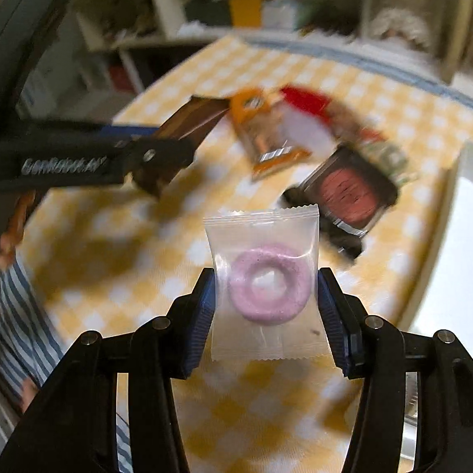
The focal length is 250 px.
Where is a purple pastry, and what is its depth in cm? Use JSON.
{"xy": [260, 307], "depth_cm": 9.8}
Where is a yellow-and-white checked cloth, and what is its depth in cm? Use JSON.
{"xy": [109, 257], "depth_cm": 21.2}
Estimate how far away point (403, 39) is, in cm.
32.9
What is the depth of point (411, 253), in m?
0.185
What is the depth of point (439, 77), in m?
0.305
